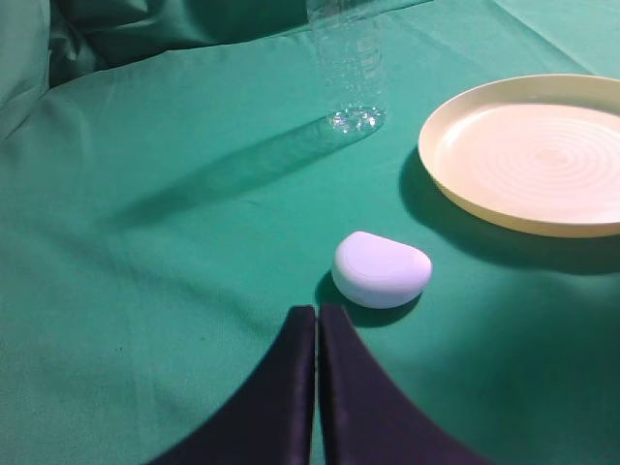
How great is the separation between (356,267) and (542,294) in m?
0.10

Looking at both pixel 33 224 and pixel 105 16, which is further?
pixel 105 16

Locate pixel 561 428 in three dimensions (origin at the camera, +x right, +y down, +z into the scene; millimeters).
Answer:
(112, 94, 213)

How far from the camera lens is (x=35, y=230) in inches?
17.04

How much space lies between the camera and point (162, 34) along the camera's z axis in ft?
2.17

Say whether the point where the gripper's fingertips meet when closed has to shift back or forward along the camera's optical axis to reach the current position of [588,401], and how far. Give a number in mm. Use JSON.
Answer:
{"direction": "forward", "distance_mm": 98}

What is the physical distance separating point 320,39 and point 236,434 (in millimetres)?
373

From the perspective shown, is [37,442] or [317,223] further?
[317,223]

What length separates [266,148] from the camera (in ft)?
1.47

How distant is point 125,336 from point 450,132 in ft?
0.94

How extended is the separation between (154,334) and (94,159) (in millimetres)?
268

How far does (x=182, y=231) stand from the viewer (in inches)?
15.27

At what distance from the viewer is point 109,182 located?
0.47 metres

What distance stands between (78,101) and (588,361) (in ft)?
2.02

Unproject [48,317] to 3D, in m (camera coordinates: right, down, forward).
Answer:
(-0.191, 0.073, 0.351)

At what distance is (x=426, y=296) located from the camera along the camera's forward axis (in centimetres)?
28.3

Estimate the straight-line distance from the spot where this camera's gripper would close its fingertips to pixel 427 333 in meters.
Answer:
0.16

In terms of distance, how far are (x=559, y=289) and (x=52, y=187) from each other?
0.46 meters

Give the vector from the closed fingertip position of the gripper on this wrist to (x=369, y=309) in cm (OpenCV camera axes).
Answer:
(3.3, 2.4, 16.4)

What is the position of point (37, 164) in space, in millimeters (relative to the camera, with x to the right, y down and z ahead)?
(-295, -57, 521)

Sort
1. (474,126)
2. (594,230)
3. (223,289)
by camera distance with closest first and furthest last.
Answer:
(594,230) < (223,289) < (474,126)

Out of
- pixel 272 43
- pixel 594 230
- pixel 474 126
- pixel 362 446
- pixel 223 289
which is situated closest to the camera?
pixel 362 446

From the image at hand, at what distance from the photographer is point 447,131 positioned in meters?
0.39

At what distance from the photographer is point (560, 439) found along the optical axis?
210 millimetres

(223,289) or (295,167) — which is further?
(295,167)

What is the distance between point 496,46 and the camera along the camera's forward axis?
0.49 m

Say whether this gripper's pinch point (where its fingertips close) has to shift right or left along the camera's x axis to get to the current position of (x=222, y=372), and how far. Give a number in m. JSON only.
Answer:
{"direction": "left", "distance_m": 0.054}
